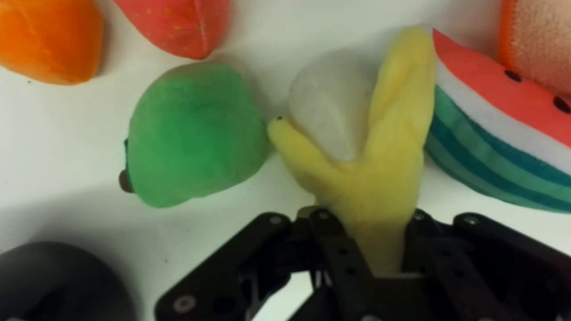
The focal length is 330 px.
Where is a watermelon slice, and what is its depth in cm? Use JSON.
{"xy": [504, 125], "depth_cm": 13.1}
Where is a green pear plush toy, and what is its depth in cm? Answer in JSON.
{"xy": [196, 134], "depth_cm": 13.3}
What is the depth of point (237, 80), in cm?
15.6
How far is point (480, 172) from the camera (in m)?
0.144
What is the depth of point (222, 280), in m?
0.092
